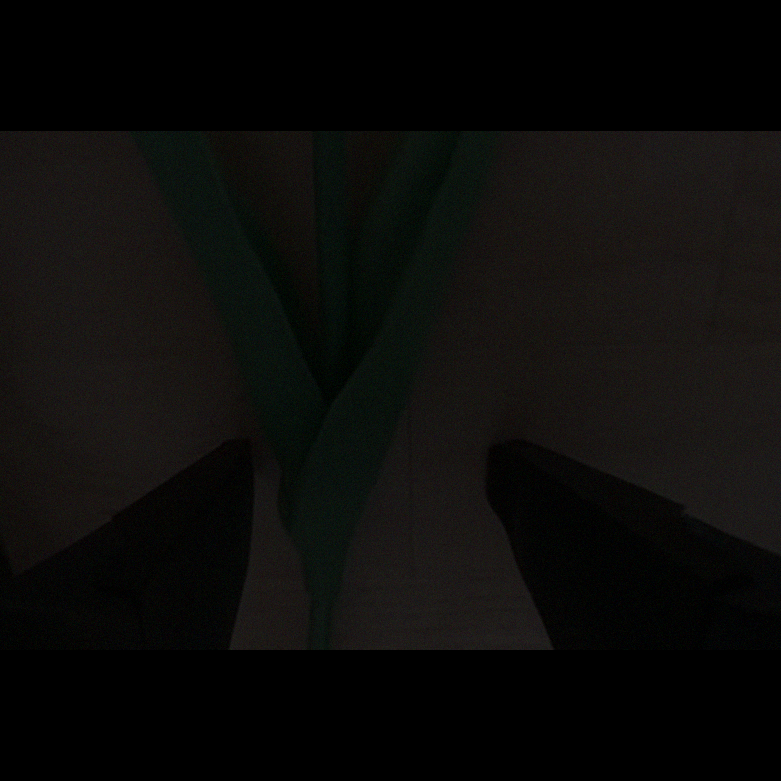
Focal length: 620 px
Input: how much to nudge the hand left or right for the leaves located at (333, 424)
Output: 0.008 m to the left
